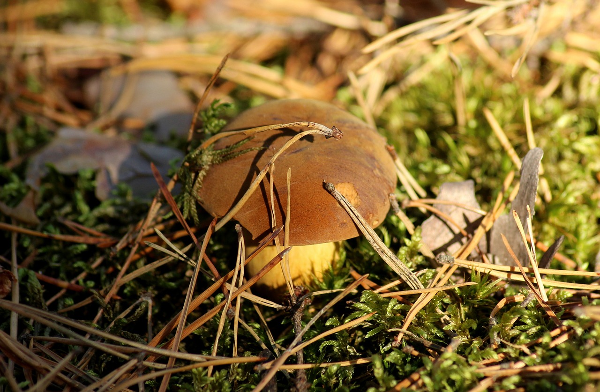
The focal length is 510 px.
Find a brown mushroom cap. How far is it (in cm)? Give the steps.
Position in the image: (308, 173)
Edge pixels: (207, 173), (394, 173)
Size in pixels = 394 − 207 = 187 px
True size ≈ 4.8 cm
Distance from the camera = focal length × true size ÷ size in pixels = 510 × 4.8 ÷ 187 = 13.1 cm
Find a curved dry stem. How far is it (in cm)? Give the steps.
Position in the image: (272, 127)
Edge pixels: (198, 147), (338, 129)
Size in pixels = √((338 − 198)² + (147 − 129)²) = 141 px
True size ≈ 3.7 cm
Distance from the camera = focal length × true size ÷ size in pixels = 510 × 3.7 ÷ 141 = 13.4 cm
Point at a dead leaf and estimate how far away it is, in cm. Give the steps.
Position in the image: (103, 160)
Edge pixels: (33, 157), (180, 159)
Size in pixels = √((180 − 33)² + (159 − 157)²) = 147 px
True size ≈ 5.3 cm
Distance from the camera = focal length × true size ÷ size in pixels = 510 × 5.3 ÷ 147 = 18.4 cm
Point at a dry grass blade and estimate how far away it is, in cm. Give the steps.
Position in the image: (233, 297)
Edge pixels: (153, 358), (289, 248)
Size in pixels = √((289 − 153)² + (358 − 248)²) = 175 px
True size ≈ 4.5 cm
Distance from the camera = focal length × true size ÷ size in pixels = 510 × 4.5 ÷ 175 = 13.1 cm
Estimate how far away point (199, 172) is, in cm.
13.7
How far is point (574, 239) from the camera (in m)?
0.15
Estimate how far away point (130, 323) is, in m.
0.14
